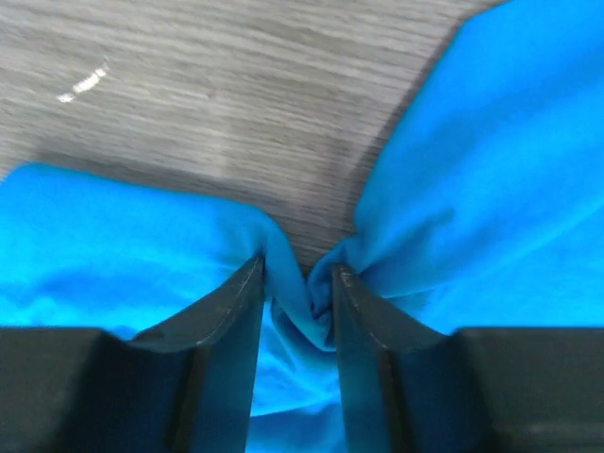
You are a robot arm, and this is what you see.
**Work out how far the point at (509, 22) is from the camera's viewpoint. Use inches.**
Its depth is about 4.2 in.

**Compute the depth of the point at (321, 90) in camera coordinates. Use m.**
It's roughly 0.121 m from the lens.

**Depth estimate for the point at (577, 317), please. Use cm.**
14.1 cm or so.

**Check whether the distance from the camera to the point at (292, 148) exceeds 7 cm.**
yes

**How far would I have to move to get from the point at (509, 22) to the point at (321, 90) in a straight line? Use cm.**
approx 5.8 cm

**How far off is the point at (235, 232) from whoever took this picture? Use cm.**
13.7 cm, roughly.

